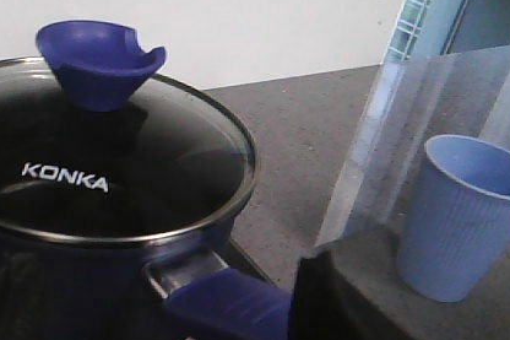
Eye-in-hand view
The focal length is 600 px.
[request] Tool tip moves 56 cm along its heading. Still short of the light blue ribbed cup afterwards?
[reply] no
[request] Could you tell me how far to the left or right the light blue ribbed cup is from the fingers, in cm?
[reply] 20.2 cm to the right
